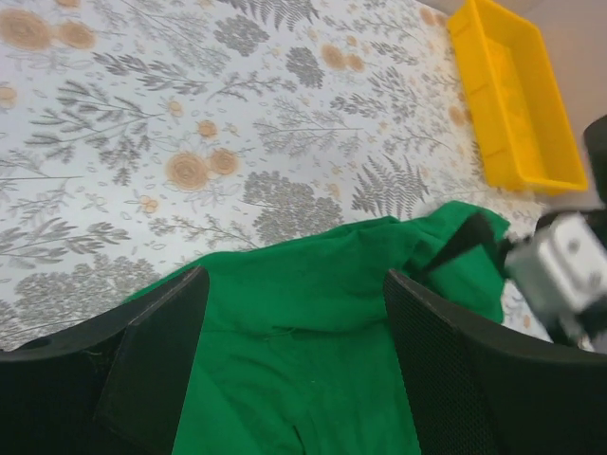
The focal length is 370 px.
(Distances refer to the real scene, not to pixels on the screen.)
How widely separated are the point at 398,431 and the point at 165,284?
0.389 m

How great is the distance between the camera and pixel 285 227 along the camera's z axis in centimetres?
40.7

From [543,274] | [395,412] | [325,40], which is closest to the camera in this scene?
[543,274]

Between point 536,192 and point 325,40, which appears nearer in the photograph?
point 325,40

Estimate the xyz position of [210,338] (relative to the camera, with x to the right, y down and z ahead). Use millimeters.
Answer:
(-77, 96, 332)

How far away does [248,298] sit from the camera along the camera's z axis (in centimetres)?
36.1

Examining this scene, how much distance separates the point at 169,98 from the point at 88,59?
77 millimetres

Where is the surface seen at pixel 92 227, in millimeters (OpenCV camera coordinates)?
(-171, -3, 310)

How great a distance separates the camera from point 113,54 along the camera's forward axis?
0.357 m

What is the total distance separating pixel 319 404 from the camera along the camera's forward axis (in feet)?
1.214

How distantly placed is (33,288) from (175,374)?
0.231 m

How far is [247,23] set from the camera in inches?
17.87

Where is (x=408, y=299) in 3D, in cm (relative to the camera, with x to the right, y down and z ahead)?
(3.5, 2.1, 11.4)

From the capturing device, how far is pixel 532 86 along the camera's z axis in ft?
2.563

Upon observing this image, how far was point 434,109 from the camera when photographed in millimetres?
614

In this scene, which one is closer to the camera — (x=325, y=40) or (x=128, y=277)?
(x=128, y=277)

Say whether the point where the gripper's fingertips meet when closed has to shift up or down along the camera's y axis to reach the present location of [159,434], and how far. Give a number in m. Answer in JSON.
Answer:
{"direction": "down", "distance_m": 0.038}

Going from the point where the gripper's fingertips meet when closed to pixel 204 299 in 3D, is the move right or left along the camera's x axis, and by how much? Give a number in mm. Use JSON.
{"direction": "left", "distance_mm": 35}

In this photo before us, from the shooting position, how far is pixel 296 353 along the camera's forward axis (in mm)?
373

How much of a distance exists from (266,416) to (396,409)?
0.540 ft

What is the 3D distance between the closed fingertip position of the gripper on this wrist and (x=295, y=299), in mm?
244

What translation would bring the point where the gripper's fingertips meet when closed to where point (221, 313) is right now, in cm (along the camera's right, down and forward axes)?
(-6.8, 5.8, 19.4)

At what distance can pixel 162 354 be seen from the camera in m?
0.103

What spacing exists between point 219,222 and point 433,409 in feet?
0.992

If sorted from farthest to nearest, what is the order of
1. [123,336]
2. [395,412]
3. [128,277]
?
[395,412] → [128,277] → [123,336]

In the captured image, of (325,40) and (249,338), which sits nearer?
(249,338)

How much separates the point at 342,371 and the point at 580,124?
71.3 cm
